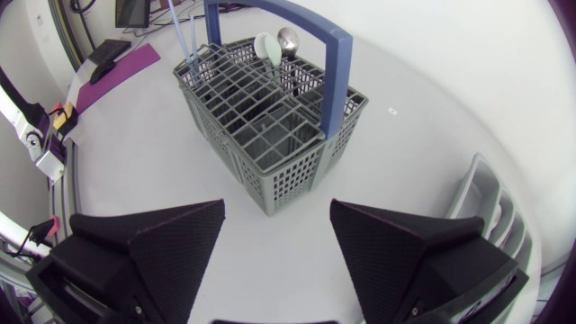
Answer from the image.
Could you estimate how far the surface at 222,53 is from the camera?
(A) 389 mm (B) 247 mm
B
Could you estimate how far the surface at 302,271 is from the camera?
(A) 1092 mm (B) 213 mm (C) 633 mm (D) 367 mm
B
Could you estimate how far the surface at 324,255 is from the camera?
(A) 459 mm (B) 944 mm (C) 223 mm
C
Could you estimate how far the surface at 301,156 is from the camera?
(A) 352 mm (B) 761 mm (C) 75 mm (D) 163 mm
D
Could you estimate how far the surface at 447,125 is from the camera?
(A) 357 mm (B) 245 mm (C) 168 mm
A
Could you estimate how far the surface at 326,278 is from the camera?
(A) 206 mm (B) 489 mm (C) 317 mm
A
